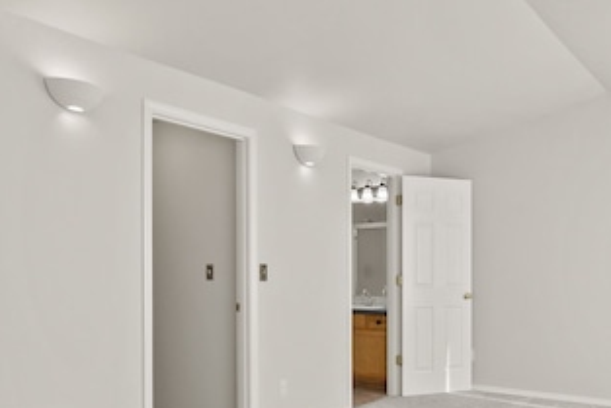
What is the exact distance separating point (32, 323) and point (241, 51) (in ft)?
6.13

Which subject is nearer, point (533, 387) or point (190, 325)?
point (190, 325)

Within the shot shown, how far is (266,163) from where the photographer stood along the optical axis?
4552mm

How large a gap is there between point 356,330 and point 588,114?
9.37 ft

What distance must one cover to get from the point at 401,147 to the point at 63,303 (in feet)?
12.3

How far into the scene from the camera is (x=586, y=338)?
5679 mm

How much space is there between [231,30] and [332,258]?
212 centimetres

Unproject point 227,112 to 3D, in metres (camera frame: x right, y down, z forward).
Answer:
(-0.49, -0.57, 4.26)

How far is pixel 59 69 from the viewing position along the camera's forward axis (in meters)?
3.30

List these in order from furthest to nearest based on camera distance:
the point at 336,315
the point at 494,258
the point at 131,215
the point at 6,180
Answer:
the point at 494,258, the point at 336,315, the point at 131,215, the point at 6,180

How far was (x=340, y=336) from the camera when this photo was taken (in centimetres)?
519

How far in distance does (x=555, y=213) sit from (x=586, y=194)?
1.01 ft

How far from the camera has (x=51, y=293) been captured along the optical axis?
10.4ft

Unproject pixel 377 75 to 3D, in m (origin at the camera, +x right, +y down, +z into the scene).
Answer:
(0.49, -0.86, 4.58)

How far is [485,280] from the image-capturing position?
20.4 feet

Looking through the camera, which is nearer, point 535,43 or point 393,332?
point 535,43

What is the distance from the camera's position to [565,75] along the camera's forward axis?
16.9 ft

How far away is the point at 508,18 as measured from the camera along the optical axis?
13.4 ft

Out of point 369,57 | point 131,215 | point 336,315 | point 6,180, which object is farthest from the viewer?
point 336,315

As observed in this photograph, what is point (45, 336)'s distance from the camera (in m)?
3.12

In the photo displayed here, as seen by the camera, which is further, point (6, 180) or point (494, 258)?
point (494, 258)

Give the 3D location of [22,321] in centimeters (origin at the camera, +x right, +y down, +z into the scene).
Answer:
(-131, 55, 304)

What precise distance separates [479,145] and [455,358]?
2.03 m
